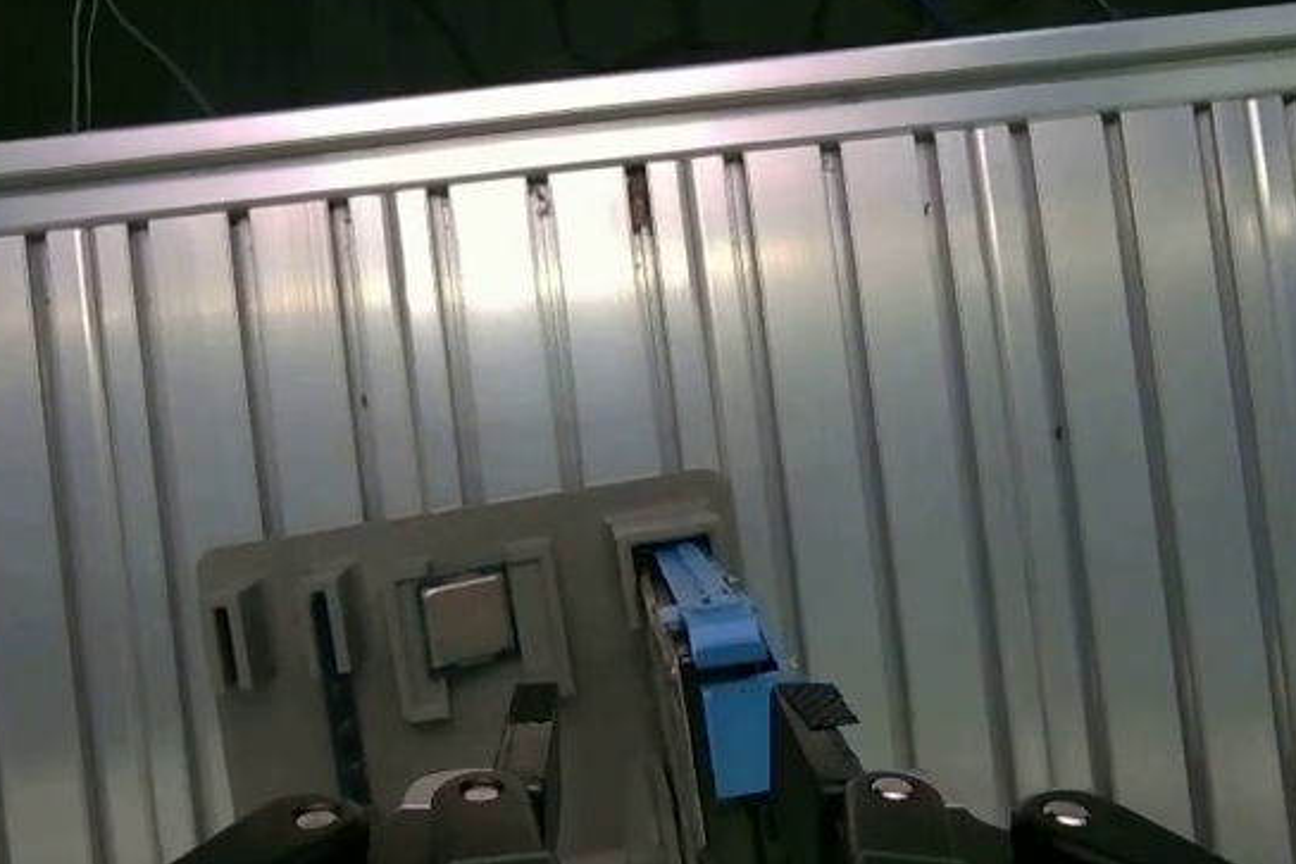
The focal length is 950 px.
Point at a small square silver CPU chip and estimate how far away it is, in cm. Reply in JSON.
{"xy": [468, 612], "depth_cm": 35.7}
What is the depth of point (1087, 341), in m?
0.389
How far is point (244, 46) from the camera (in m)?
1.202
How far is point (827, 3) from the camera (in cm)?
124.0
